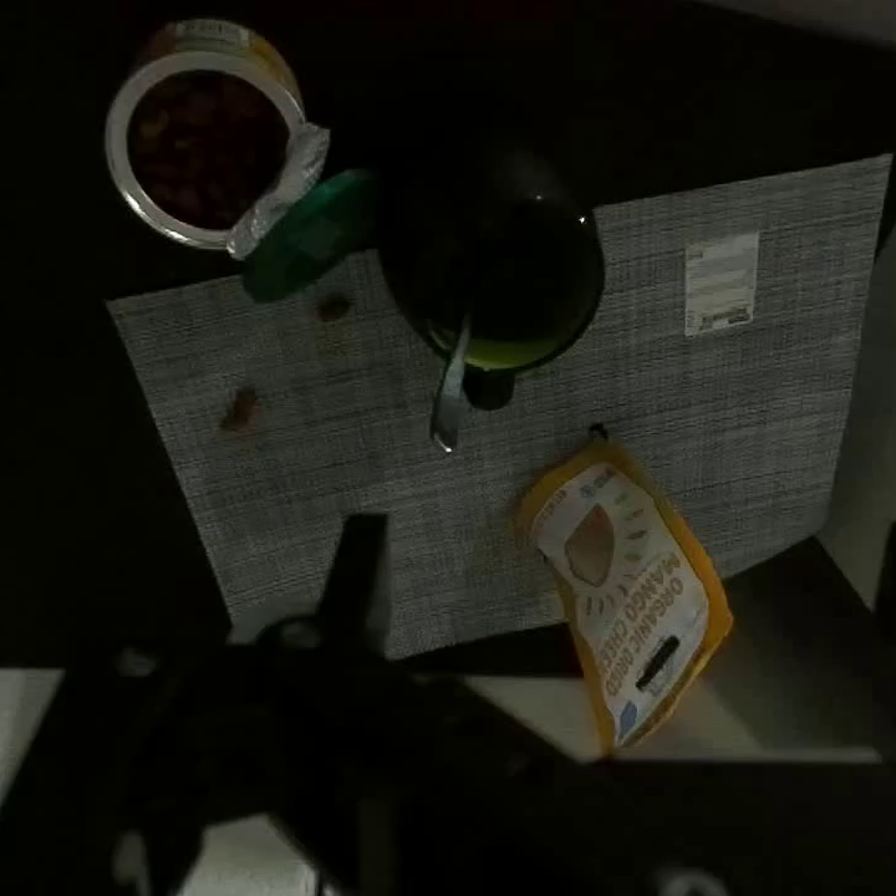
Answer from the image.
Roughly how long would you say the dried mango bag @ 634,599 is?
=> roughly 17.2 cm
